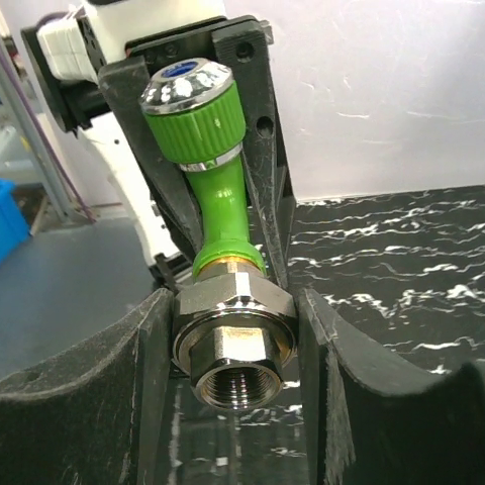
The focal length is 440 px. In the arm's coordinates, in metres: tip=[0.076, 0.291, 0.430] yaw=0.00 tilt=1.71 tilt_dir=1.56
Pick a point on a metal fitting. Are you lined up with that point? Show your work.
Metal fitting: at (234, 310)
Going straight down, the gripper lands at: (235, 298)
Error right in the picture ≈ 0.002 m
Error up in the picture ≈ -0.018 m
Picture right, in the arm's axes = (cos(yaw), sin(yaw)) = (cos(0.00), sin(0.00)) = (1.000, 0.000)
Picture up, in the arm's axes = (-sin(yaw), cos(yaw)) = (0.000, 1.000)
Move = error right · picture right + error up · picture up = 0.002 · (1.000, 0.000) + (-0.018) · (0.000, 1.000) = (0.002, -0.018) m
Target = tip + move = (0.076, 0.291) + (0.002, -0.018) = (0.078, 0.273) m
Distance to move = √(0.002² + (-0.018)²) = 0.018 m
Lined up (within 0.02 m)? 0.018 < 0.02, so yes
